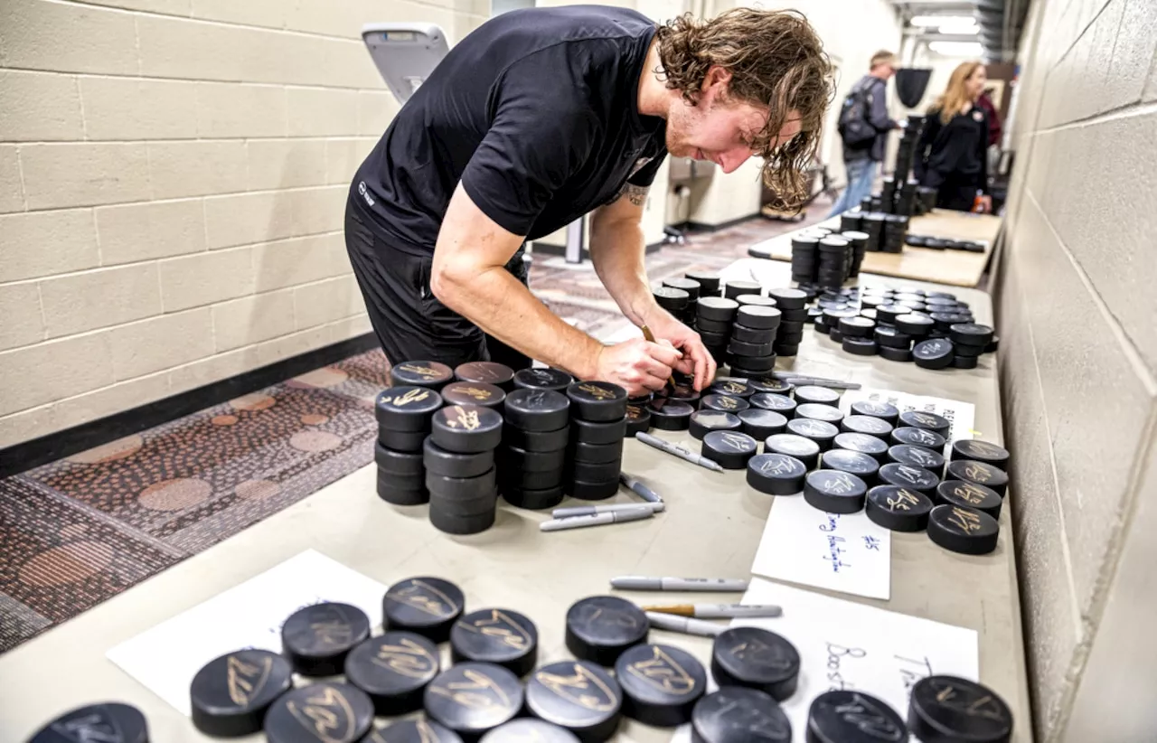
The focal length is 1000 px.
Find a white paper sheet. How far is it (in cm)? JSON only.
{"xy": [240, 622], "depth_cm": 83.6}
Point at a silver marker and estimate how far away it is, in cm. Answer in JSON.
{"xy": [680, 583], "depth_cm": 89.1}
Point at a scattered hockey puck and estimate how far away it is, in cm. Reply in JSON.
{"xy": [957, 712], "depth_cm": 75.6}
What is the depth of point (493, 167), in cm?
106.1
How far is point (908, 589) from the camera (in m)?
0.921
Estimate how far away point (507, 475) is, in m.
1.004
